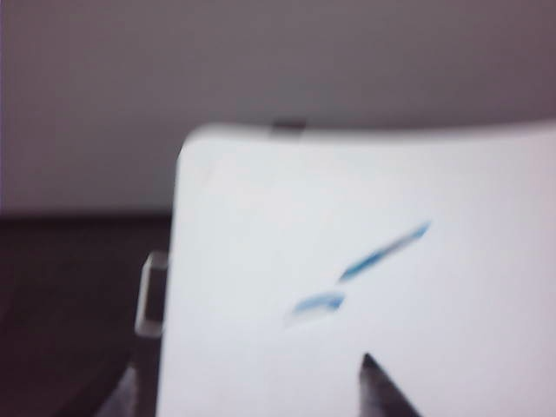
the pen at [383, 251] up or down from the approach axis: down
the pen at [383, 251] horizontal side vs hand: right
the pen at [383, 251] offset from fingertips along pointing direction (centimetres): 33.0
